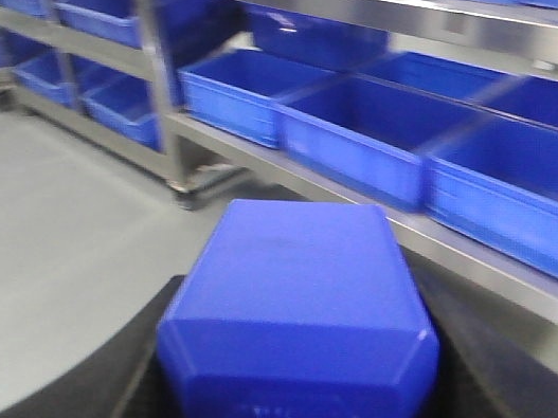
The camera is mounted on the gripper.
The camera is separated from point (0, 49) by 2.76 m.
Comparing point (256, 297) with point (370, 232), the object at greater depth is point (370, 232).
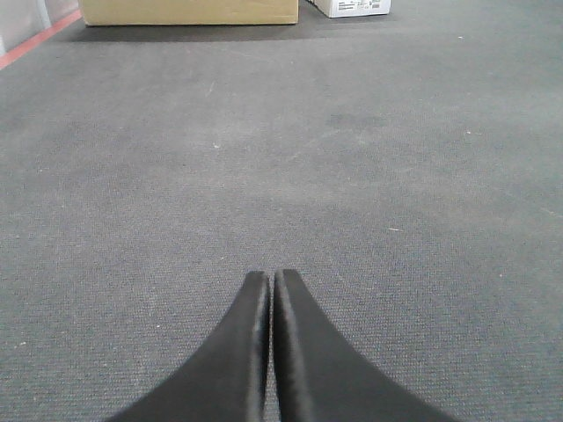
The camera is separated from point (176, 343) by 0.27 m.
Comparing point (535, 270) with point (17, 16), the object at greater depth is point (17, 16).
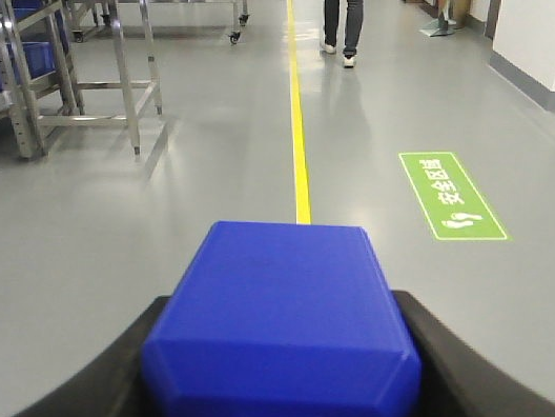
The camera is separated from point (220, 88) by 3.46 m.
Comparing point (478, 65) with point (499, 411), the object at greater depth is point (478, 65).
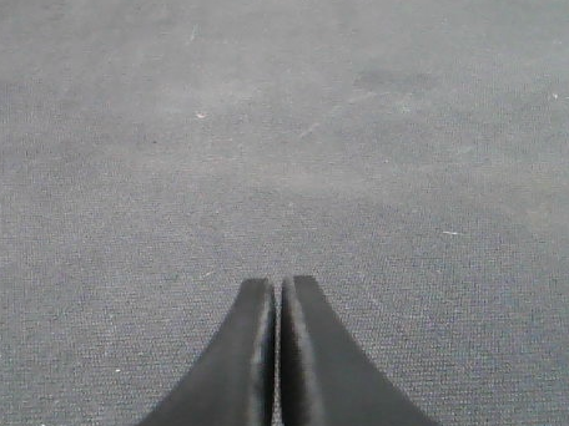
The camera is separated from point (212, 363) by 0.09 m.
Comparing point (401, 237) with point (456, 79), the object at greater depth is point (456, 79).
